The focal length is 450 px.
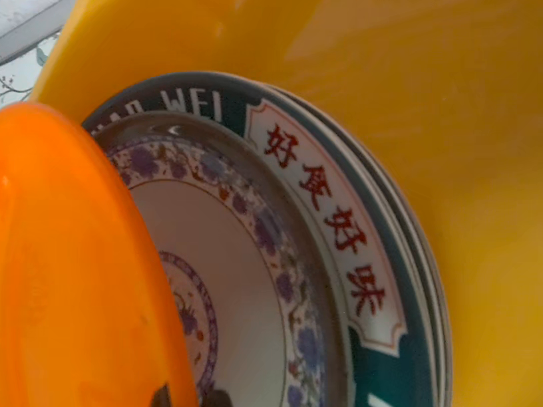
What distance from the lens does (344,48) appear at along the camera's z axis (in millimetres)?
186

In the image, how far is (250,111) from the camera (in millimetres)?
147

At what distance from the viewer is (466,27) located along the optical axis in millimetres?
167

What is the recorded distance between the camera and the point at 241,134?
0.152 metres

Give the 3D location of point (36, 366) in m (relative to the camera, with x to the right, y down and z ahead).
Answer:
(-0.083, 0.054, 0.150)

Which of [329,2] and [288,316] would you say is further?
[329,2]

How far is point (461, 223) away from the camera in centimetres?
16.9

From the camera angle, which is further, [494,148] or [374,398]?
[494,148]

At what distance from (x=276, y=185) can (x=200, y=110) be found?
0.135ft

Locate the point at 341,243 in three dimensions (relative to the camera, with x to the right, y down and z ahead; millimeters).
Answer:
(19, 10, 137)

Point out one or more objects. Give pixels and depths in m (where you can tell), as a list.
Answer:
- flower-patterned plate (236, 271): 0.156 m
- teal lettered plate (381, 396): 0.129 m
- orange plate (43, 313)

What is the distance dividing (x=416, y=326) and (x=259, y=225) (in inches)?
2.06

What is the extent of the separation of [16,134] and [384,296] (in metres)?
0.113

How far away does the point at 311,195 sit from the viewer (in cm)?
14.1

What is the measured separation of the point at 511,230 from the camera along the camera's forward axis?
16.2cm

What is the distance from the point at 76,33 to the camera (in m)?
0.168

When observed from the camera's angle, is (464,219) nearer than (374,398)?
No
